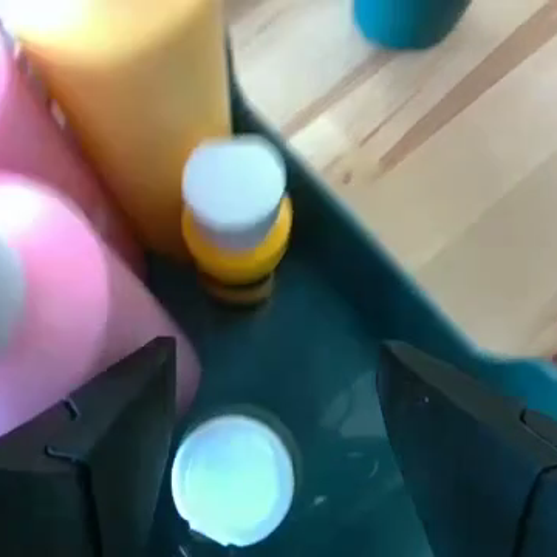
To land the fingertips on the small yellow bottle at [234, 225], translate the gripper 10 millimetres to the left, 26 millimetres up and 27 millimetres forward.
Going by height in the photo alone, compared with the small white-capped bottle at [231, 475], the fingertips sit higher.
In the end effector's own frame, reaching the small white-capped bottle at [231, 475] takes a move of 11 millimetres to the left, 20 millimetres down and 10 millimetres back.
